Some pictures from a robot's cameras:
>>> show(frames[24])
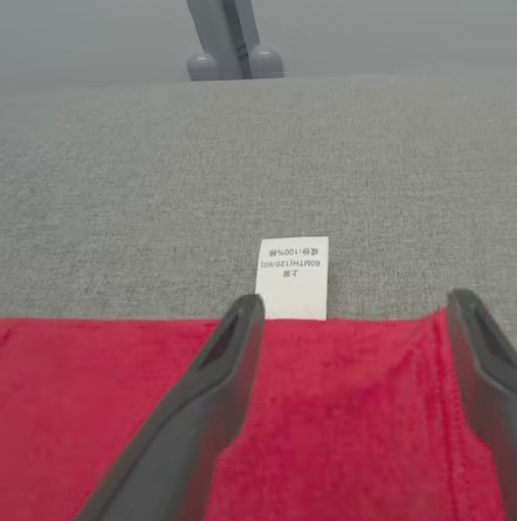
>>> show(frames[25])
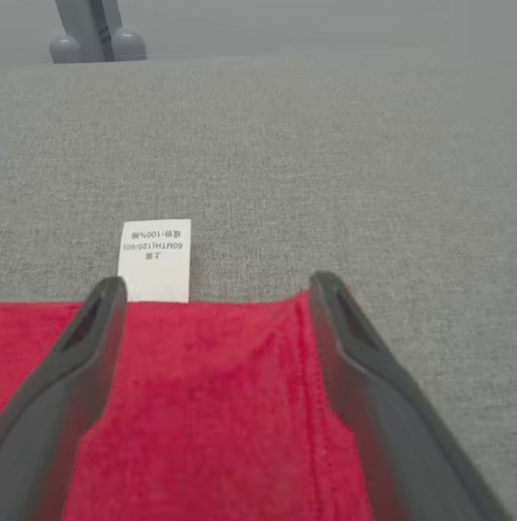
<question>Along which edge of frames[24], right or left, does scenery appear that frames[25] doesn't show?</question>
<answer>Left</answer>
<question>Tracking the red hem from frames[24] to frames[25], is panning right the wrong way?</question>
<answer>Yes</answer>
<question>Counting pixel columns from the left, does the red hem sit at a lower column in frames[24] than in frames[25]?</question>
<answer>No</answer>
